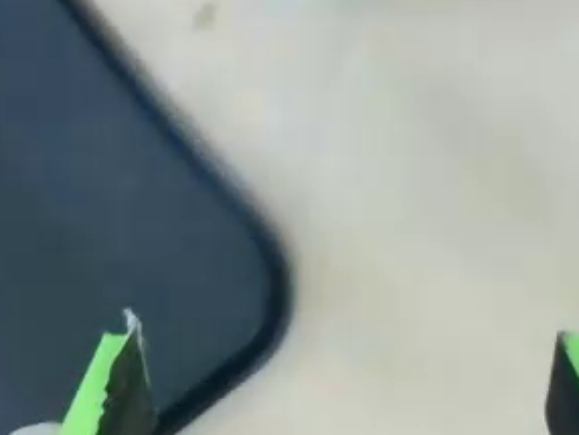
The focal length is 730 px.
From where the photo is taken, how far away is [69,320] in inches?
16.13

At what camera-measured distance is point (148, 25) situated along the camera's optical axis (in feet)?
1.271

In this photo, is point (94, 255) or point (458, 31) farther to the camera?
point (94, 255)

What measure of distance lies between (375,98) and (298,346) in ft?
0.461

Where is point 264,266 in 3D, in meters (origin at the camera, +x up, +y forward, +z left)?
(-0.026, 0.391, 0.014)

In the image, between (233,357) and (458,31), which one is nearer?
(458,31)

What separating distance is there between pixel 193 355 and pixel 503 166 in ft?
0.646

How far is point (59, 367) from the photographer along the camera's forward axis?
1.359 ft

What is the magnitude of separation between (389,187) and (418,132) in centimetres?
3.2

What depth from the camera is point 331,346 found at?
1.299 ft

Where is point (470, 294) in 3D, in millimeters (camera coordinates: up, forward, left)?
(-42, 384, -96)

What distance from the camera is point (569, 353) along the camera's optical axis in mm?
122

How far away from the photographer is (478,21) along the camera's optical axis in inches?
14.47

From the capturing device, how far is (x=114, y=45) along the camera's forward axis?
1.243 ft

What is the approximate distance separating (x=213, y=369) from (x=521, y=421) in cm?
17.4

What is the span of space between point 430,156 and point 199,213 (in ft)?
0.414

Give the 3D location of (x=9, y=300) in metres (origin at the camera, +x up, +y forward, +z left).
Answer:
(-0.051, 0.413, 0.166)

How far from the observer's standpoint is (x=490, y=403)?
39.0cm

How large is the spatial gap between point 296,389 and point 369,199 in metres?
0.113

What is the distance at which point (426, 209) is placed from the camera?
38.2 cm

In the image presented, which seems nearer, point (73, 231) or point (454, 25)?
point (454, 25)
